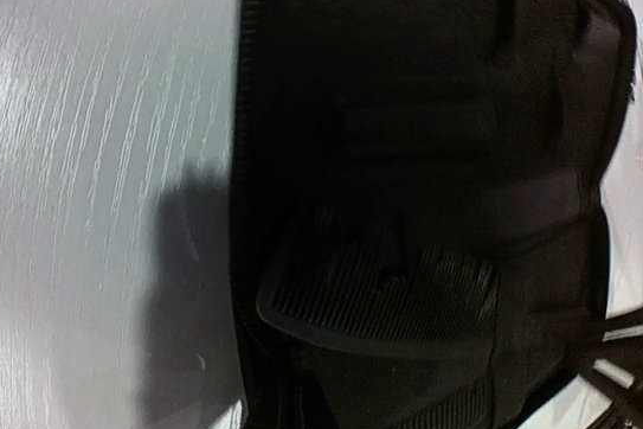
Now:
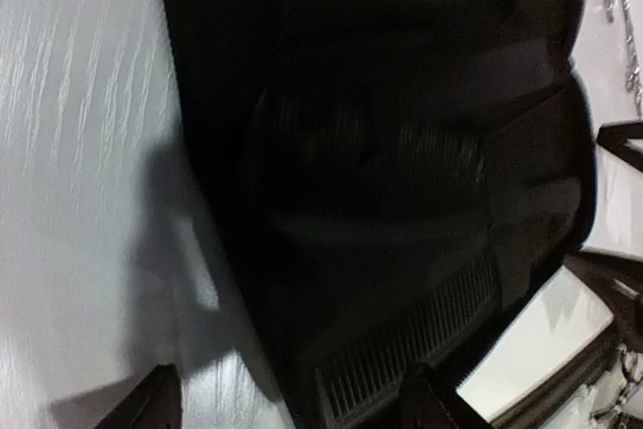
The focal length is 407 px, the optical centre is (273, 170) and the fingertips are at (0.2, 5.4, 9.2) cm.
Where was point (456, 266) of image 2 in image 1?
[454, 386]
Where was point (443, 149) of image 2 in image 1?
[459, 277]
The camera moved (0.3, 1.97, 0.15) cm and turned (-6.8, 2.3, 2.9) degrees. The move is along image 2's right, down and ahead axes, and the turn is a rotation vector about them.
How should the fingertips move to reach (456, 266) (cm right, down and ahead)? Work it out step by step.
Match in image 1: (454, 386)
Lens distortion: too large to triangulate
Depth ≈ 13.5 cm
Right of the camera ≈ 6.6 cm
Down from the camera ≈ 3.5 cm
Offset = (right, down, depth) - fingertips = (6.6, 3.5, 13.5) - (0.2, 5.4, 9.2) = (6.4, -1.9, 4.3) cm
Is that point where the fingertips would close? no
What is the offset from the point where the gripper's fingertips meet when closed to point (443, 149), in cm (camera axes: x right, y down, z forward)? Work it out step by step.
Match in image 1: (459, 277)
Lens distortion: too large to triangulate
Depth ≈ 13.1 cm
Right of the camera ≈ 5.8 cm
Down from the camera ≈ -0.7 cm
Offset = (right, down, depth) - fingertips = (5.8, -0.7, 13.1) - (0.2, 5.4, 9.2) = (5.6, -6.1, 3.9) cm
Is that point where the fingertips would close? no
